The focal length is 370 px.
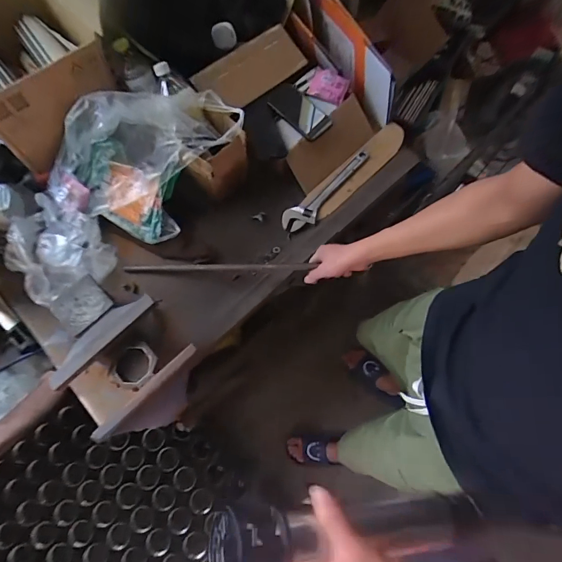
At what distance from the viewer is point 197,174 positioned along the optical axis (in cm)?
84.5

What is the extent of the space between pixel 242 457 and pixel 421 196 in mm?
1376

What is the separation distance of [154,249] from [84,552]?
3.041 feet

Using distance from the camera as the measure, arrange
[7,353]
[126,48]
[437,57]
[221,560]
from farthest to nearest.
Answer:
[437,57] > [7,353] > [126,48] > [221,560]

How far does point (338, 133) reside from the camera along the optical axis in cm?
95.6

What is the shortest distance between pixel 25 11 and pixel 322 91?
70.7 centimetres

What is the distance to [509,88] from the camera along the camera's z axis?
196.9cm

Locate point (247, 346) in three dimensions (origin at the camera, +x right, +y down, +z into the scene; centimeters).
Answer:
(-12.9, 25.1, 139.8)

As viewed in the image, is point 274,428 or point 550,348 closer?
point 550,348

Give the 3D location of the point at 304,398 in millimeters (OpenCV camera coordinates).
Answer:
(90, 457, 1427)

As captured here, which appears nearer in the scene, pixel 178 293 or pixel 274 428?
pixel 178 293

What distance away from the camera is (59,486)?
1.107 metres

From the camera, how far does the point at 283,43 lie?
37.56 inches

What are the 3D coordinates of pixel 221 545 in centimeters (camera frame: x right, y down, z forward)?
(-5.8, 26.1, 36.3)

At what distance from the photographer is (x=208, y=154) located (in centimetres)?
83.3

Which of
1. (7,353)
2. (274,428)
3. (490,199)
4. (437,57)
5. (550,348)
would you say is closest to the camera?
(550,348)

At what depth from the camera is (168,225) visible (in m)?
0.833

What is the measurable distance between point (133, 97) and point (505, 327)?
74.7 cm

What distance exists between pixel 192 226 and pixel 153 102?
0.968 ft

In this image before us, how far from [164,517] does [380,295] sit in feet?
3.327

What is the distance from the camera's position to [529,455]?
1.412ft

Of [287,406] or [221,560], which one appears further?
[287,406]

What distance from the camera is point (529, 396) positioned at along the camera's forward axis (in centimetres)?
43.6
